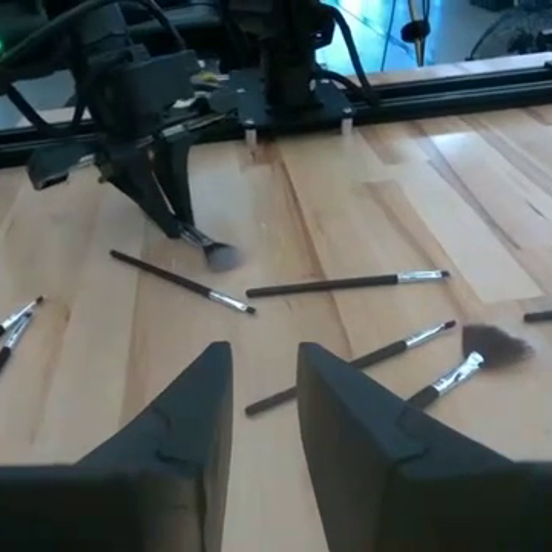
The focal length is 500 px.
Would the grey bristle tuft near (486, 339) make it through a 17 millimetres-wide passage?
1) No
2) Yes
1
How far is the thin brush near (397, 347) to the grey bristle tuft near (486, 339)?
1) 33 millimetres
2) 54 millimetres
3) 89 millimetres
2
Estimate the camera's range to the thin brush near (397, 347).
1) 583 millimetres
2) 296 millimetres
2
